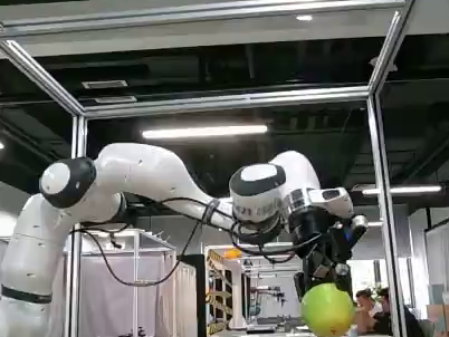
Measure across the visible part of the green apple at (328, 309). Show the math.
Physical size ≈ 8.3 cm
Endpoints: (302, 312), (354, 308)
Size in pixels = sqrt((354 - 302)^2 + (312 - 308)^2) = 52 px
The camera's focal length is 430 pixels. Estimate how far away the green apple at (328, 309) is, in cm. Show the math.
Distance from the camera = focal length * physical size / size in pixels = 430 * 8.3 / 52 = 68.6 cm
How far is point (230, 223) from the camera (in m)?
0.87
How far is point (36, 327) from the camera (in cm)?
88.2
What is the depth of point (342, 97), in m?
1.64
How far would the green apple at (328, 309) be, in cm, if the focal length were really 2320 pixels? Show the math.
Distance from the camera = focal length * physical size / size in pixels = 2320 * 8.3 / 52 = 370.3 cm
